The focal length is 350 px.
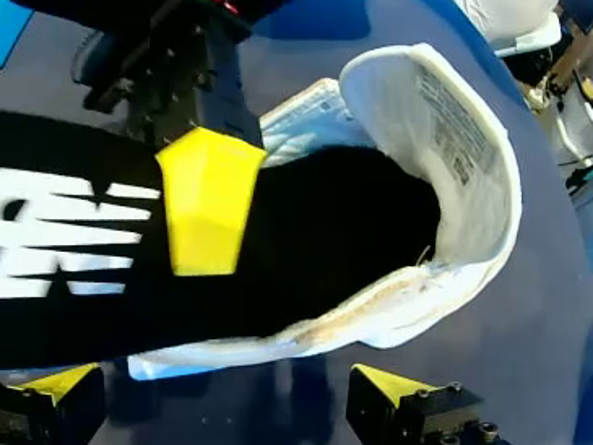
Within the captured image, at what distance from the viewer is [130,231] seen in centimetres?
7.5

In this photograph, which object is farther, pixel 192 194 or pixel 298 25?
pixel 298 25

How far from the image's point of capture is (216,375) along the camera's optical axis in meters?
0.181

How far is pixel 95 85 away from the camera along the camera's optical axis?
0.436ft

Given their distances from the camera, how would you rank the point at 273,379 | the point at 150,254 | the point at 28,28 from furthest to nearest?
the point at 28,28 > the point at 273,379 > the point at 150,254

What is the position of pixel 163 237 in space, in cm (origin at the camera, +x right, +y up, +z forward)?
(-3.4, -0.4, 8.3)

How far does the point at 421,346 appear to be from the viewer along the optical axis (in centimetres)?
21.6

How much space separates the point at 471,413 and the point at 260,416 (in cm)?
14.2

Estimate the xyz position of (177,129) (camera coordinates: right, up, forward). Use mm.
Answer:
(-31, 25, 86)

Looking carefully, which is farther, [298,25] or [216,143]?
[298,25]

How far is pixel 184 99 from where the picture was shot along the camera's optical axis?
0.088 metres

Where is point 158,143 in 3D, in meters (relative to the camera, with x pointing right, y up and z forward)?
(-0.038, 0.023, 0.090)

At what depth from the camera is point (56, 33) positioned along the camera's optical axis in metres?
0.264

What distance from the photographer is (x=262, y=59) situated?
0.290 meters

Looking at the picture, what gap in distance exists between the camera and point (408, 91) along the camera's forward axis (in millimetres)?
99

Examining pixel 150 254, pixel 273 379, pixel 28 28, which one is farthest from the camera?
pixel 28 28

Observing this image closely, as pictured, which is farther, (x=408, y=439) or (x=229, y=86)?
(x=229, y=86)

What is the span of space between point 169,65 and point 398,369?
0.213 meters

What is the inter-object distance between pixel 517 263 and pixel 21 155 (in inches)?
13.33

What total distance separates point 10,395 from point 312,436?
0.173 metres

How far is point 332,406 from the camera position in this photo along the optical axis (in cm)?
18.8

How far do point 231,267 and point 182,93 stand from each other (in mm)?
52

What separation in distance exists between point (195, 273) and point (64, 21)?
1.245 feet
